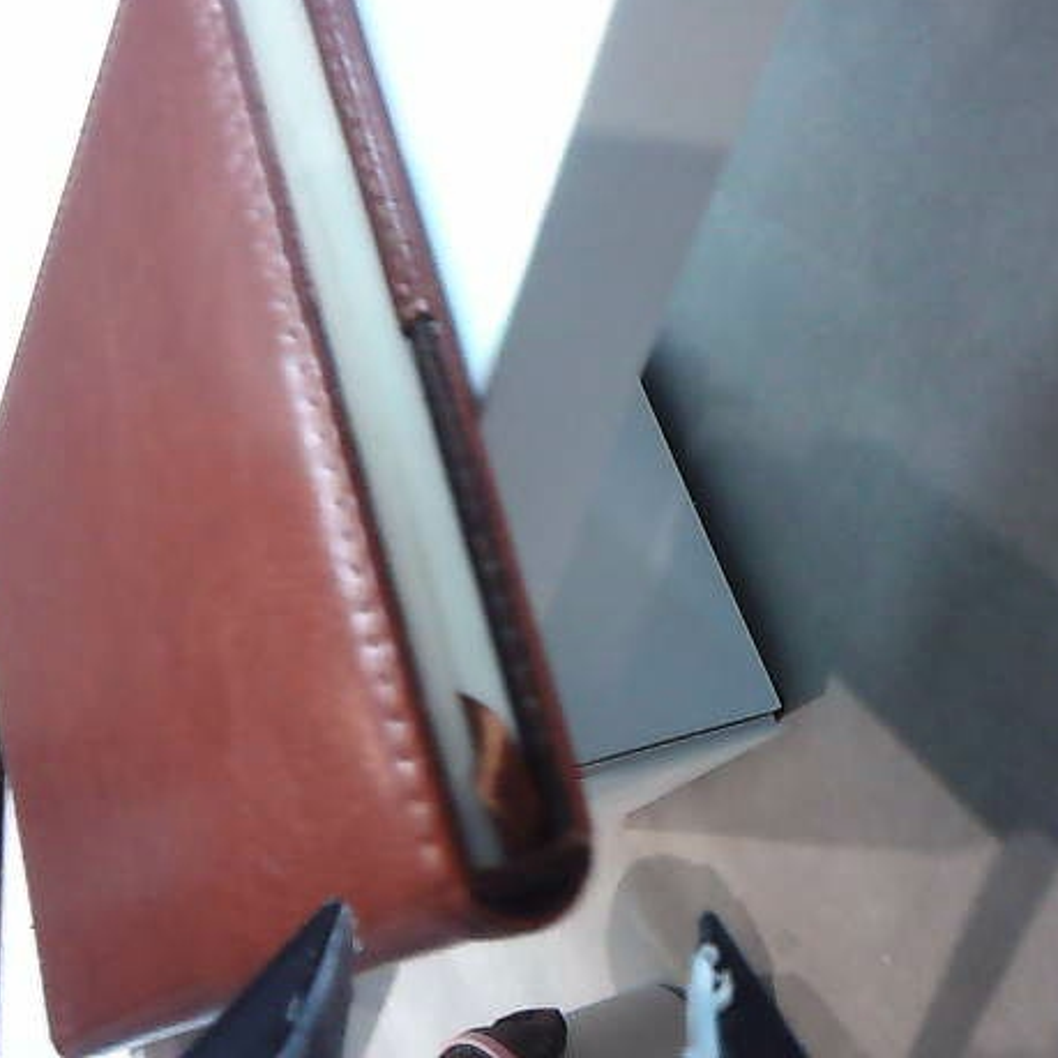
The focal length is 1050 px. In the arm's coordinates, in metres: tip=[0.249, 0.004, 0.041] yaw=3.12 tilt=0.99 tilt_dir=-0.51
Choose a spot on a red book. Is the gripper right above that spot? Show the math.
Red book: pixel (210, 552)
Where the gripper would land: (514, 909)
Error right in the image ≈ -0.066 m
Error up in the image ≈ 0.024 m
Image right, in the arm's axes = (cos(yaw), sin(yaw)) = (cos(3.12), sin(3.12)) = (-1.000, 0.022)
Image up, in the arm's axes = (-sin(yaw), cos(yaw)) = (-0.022, -1.000)
Move = error right · image right + error up · image up = -0.066 · (-1.000, 0.022) + 0.024 · (-0.022, -1.000) = (0.065, -0.025) m
New position = tip + move = (0.249, 0.004) + (0.065, -0.025) = (0.314, -0.021) m
Length of the move = √(0.065² + (-0.025)²) = 0.070 m
Lined up (within 0.02 m)? 0.070 ≥ 0.02, so no
